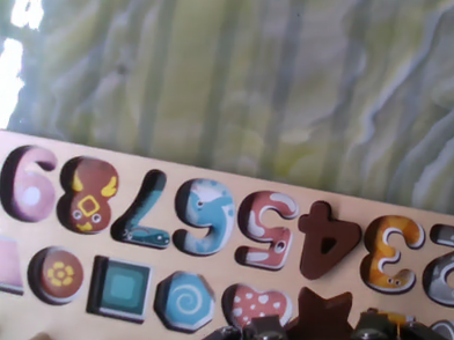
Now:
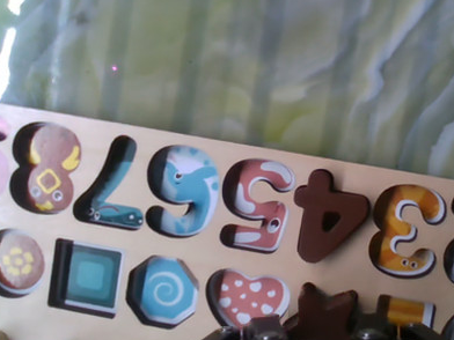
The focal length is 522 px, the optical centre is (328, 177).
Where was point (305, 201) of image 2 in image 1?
[307, 228]
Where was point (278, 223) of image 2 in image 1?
[284, 245]
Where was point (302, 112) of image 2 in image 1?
[306, 152]
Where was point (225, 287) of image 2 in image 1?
[237, 299]
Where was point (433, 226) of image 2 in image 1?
[414, 250]
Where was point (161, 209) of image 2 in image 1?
[185, 232]
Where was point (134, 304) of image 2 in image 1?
[160, 312]
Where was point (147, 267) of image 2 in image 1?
[172, 281]
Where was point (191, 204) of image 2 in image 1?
[211, 227]
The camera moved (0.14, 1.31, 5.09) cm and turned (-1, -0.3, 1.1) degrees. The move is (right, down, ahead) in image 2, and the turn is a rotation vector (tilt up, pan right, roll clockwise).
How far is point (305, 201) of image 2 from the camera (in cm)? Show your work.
Match in image 1: (307, 228)
Lens distortion: small
With the camera's turn undone = (307, 228) rotated by (1, 0.3, -1.1) degrees = (311, 219)
Shift in y = 219 - 201 = 18 px
Pixels from centre = 219 - 177 = 42 px
Depth = (focal length * move down - pixels from centre * move ahead) / shift = (522 * 1.31 - 42 * 5.09) / 18 = (683.82 - 213.78) / 18 = 470.04 / 18 = 26.1 cm
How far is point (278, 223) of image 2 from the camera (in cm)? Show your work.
Match in image 1: (284, 245)
Lens distortion: small
With the camera's turn undone = (284, 245) rotated by (1, 0.3, -1.1) degrees = (288, 237)
Shift in y = 237 - 223 = 14 px
Pixels from centre = 237 - 177 = 60 px
Depth = (focal length * move down - pixels from centre * move ahead) / shift = (522 * 1.31 - 60 * 5.09) / 14 = (683.82 - 305.4) / 14 = 378.42 / 14 = 27.0 cm
